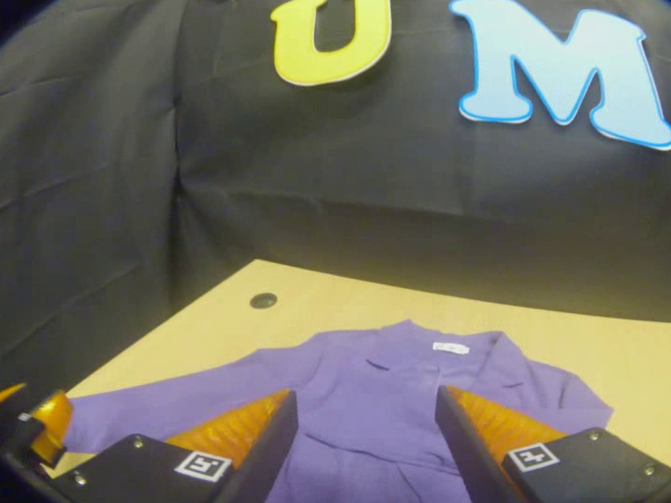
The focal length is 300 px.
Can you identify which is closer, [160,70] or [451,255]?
[451,255]

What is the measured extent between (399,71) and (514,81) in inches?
7.47

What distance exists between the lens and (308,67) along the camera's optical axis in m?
0.48

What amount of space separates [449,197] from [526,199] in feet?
0.42

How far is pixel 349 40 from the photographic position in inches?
16.68

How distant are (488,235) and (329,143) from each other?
344mm

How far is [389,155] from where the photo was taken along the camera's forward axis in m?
0.48

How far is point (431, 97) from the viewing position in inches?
15.77

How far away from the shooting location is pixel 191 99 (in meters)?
0.69

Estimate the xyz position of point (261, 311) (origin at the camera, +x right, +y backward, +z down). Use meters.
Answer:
(-0.139, -0.533, 0.126)

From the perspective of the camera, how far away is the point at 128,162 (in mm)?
724

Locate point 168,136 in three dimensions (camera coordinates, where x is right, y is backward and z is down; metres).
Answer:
(-0.530, -0.762, -0.407)

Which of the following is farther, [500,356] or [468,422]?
[500,356]

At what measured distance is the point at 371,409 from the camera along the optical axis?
30.0 cm

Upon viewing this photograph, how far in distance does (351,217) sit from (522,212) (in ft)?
1.02

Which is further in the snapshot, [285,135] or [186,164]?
[186,164]

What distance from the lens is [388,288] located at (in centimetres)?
56.8

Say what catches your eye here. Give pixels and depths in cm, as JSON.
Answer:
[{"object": "purple garment", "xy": [367, 438], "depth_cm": 25.9}, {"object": "white collar label", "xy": [450, 347], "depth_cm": 38.7}]
